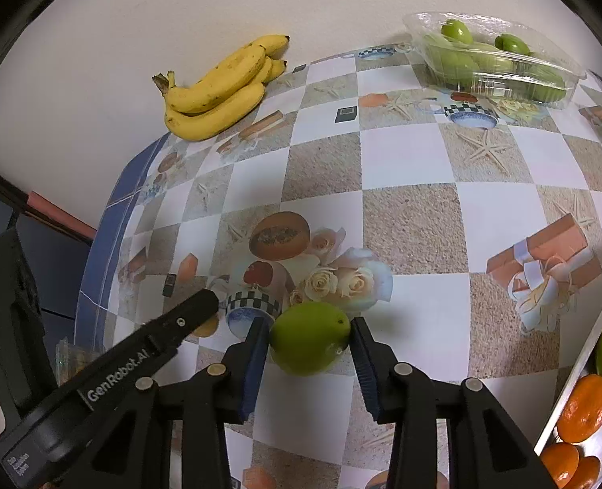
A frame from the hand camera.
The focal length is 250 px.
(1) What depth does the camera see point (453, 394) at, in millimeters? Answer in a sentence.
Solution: The range from the camera to point (453, 394) is 60 mm.
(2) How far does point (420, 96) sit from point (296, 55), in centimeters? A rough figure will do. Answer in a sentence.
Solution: Measured point to point, point (296, 55) and point (420, 96) are 21 cm apart.
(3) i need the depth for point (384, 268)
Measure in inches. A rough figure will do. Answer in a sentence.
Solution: In camera coordinates, point (384, 268) has a depth of 6 in.
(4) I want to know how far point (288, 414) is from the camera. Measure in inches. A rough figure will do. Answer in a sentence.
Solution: The camera sees point (288, 414) at a depth of 5 in.
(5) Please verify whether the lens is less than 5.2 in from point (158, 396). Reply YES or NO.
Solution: YES.
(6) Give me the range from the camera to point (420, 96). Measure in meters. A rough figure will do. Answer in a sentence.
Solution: The distance from the camera to point (420, 96) is 0.18 m.
